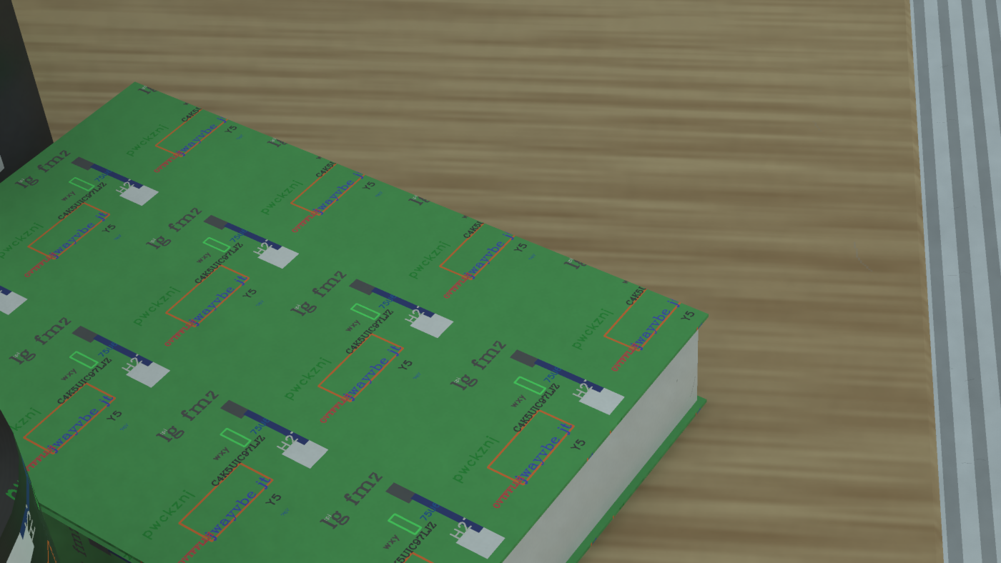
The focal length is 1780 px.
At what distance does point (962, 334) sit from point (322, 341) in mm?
1098

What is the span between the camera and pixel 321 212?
0.48 metres

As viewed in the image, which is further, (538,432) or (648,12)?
(648,12)

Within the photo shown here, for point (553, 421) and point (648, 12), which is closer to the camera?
point (553, 421)

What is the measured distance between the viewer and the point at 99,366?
1.443ft

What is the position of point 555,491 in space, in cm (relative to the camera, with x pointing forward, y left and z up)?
(40.1, -1.3, -4.7)

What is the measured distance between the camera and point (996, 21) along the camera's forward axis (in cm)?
177.2

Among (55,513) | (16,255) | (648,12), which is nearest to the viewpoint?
(55,513)

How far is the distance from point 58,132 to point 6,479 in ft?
0.94

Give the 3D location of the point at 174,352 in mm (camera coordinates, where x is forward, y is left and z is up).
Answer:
(442, 81, -18)

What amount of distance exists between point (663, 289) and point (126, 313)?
147 millimetres

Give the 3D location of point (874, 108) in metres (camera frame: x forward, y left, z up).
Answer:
(0.548, -0.115, 0.053)

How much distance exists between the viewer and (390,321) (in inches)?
17.53

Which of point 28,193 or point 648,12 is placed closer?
point 28,193

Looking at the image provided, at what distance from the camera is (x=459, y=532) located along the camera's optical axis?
39.4 cm

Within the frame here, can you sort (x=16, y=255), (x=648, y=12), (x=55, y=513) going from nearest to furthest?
(x=55, y=513) < (x=16, y=255) < (x=648, y=12)

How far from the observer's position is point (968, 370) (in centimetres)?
142.4

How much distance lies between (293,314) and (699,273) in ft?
0.39

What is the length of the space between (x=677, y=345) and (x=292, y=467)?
0.320 ft

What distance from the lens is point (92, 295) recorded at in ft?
1.51

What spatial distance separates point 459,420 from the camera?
419mm

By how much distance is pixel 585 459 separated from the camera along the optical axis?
40.7 cm

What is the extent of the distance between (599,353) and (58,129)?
223 mm
